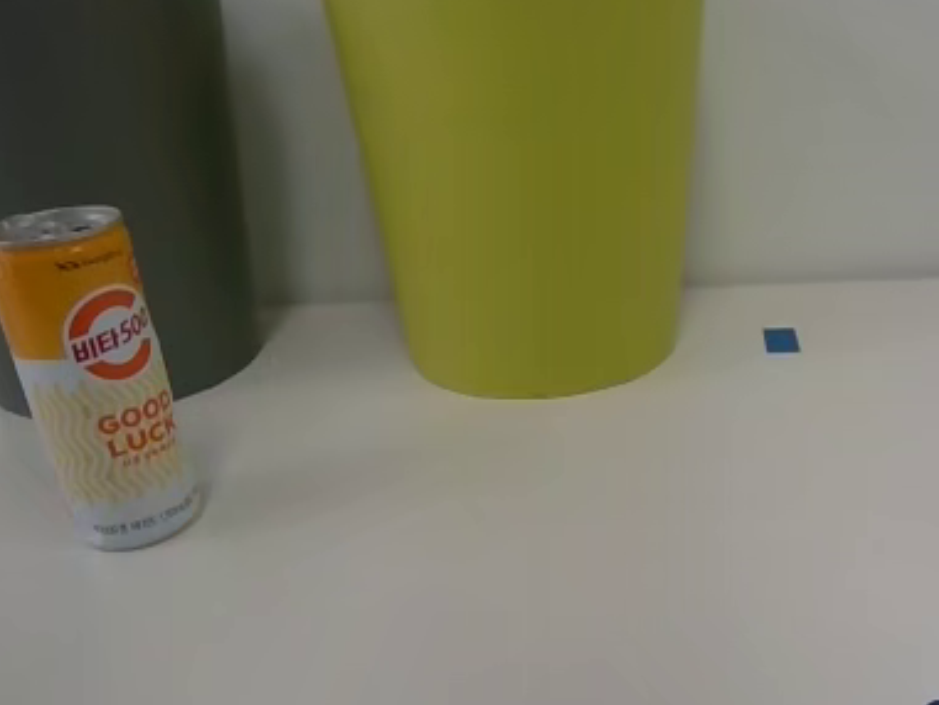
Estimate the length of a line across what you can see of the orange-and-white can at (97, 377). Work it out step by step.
Actual size ≈ 14.0 cm
Opposite edges: (42, 212), (152, 541)
Size in pixels = √((152 − 42)² + (541 − 212)²) = 347 px
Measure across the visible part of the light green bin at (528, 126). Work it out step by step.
Actual size ≈ 16.9 cm
Opposite edges: (362, 158), (690, 144)
Size in pixels = √((690 − 362)² + (158 − 144)²) = 328 px
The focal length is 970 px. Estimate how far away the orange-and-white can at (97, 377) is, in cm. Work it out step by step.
Depth = focal length × actual size ÷ size in pixels = 970 × 14.0 ÷ 347 = 39.1 cm
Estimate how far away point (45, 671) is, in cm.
34.2
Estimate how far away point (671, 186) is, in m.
0.502
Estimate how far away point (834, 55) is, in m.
0.596
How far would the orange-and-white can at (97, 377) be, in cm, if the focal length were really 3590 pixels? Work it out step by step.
Depth = focal length × actual size ÷ size in pixels = 3590 × 14.0 ÷ 347 = 144.8 cm
